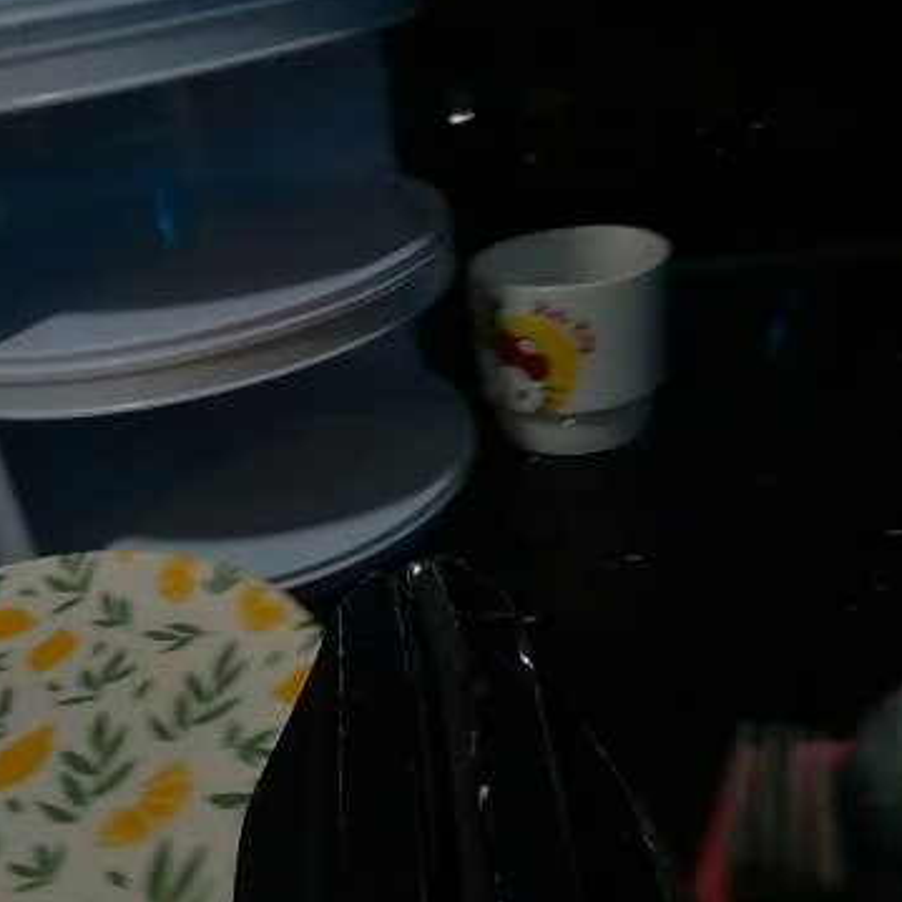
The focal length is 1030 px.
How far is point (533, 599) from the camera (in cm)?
37.3
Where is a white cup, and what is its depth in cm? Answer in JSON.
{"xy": [571, 295], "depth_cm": 41.3}
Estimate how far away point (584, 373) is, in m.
0.429
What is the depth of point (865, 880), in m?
0.223
